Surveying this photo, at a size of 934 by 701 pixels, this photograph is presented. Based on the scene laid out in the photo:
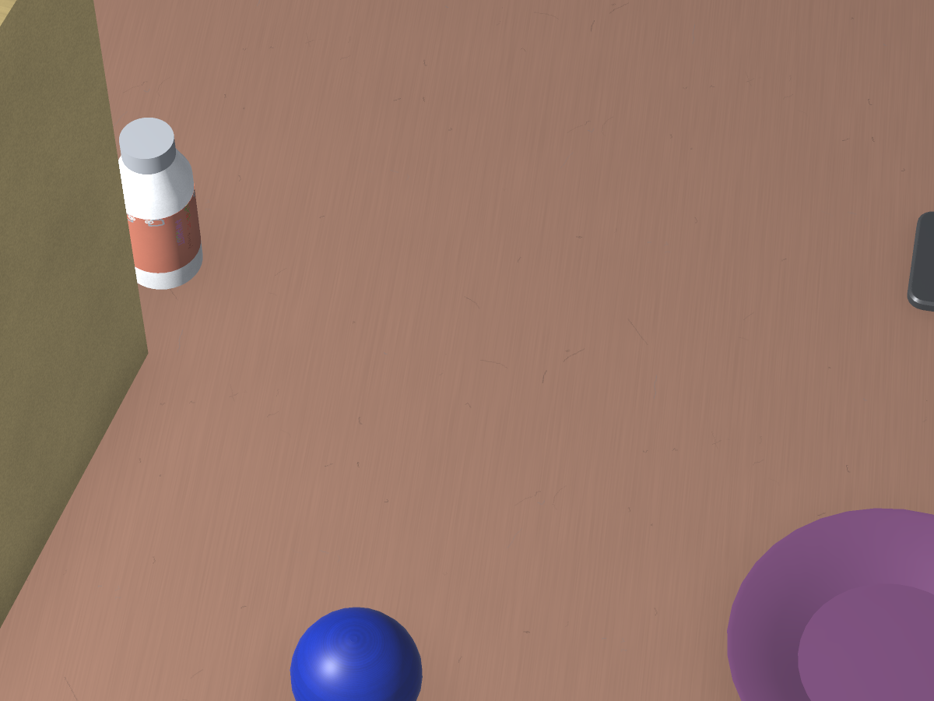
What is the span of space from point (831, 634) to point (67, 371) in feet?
1.378

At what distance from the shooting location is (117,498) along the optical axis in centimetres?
160.0

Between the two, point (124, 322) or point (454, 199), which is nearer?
point (124, 322)

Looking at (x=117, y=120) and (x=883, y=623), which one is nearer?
(x=883, y=623)

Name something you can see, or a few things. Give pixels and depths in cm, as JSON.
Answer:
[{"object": "bottle", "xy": [159, 205], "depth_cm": 162.9}]

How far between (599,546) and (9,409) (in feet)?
1.065

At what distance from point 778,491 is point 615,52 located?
331 millimetres

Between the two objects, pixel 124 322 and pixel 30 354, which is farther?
pixel 124 322

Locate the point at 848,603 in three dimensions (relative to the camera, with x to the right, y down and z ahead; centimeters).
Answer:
(20.0, 13.2, 155.2)

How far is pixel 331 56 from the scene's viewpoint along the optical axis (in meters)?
1.794

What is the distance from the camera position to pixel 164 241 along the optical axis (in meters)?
1.653

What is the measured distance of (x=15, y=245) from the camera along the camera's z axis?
1424 mm

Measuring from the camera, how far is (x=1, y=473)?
4.889 ft

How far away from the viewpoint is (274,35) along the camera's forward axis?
1.804 metres

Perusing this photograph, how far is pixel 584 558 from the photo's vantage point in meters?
1.575

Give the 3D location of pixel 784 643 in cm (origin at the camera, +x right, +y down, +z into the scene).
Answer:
(16.4, 15.2, 153.4)

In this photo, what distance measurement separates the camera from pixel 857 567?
1.560 metres

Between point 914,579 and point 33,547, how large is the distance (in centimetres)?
46.4
